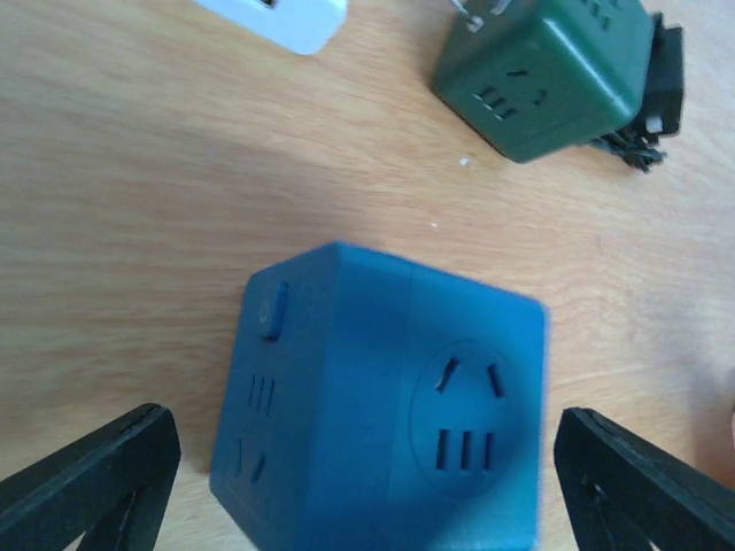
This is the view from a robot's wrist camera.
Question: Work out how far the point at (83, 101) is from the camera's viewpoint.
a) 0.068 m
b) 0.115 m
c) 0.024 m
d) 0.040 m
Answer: b)

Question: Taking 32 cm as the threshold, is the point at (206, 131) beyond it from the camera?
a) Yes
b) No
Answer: b)

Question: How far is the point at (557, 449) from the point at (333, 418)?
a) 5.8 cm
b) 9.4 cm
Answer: a)

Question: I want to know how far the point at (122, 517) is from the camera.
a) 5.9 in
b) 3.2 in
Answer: b)

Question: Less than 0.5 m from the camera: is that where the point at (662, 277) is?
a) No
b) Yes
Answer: b)

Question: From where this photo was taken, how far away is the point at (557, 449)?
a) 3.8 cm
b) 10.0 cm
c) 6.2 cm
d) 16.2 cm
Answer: b)

